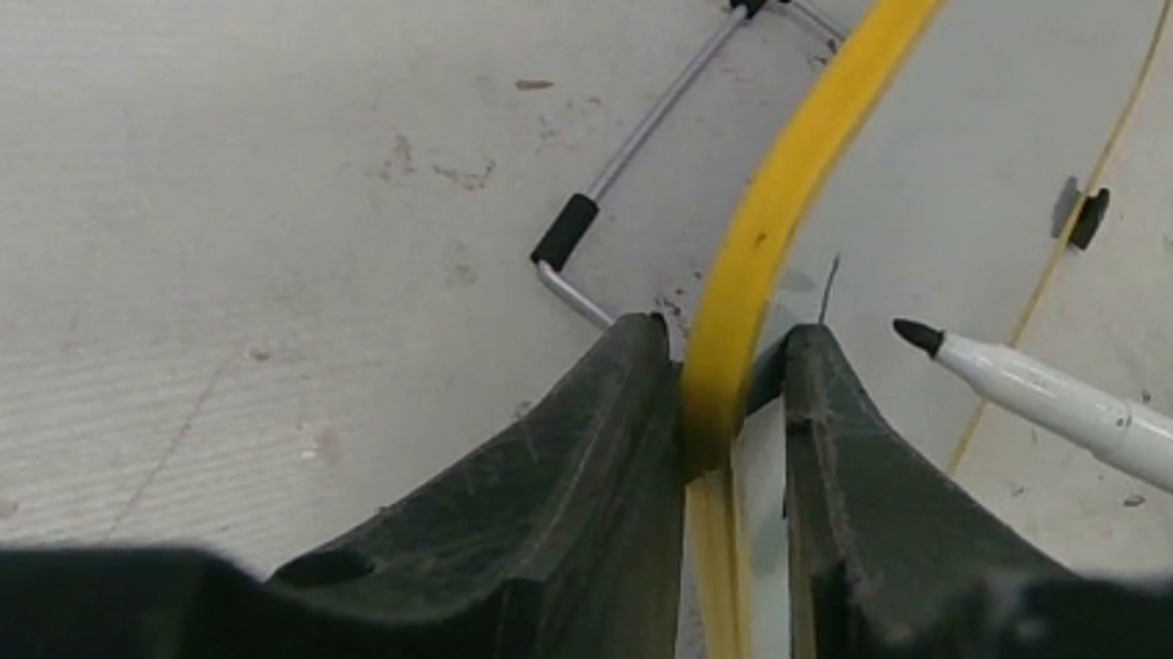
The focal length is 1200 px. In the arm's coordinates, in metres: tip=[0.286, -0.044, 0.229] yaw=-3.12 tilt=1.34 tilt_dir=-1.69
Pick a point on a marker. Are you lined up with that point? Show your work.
Marker: at (1168, 455)
Going straight down, the gripper lands at: (726, 344)
Error right in the picture ≈ 0.069 m
Error up in the picture ≈ -0.007 m
Picture right, in the arm's axes = (cos(yaw), sin(yaw)) = (cos(-3.12), sin(-3.12)) = (-1.000, -0.022)
Picture up, in the arm's axes = (-sin(yaw), cos(yaw)) = (0.022, -1.000)
Move = error right × picture right + error up × picture up = 0.069 × (-1.000, -0.022) + (-0.007) × (0.022, -1.000) = (-0.069, 0.005) m
Goal = tip + move = (0.286, -0.044) + (-0.069, 0.005) = (0.217, -0.039) m
Length of the move = √((-0.069)² + 0.005²) = 0.069 m
Lined up (within 0.02 m)? 0.069 ≥ 0.02, so no
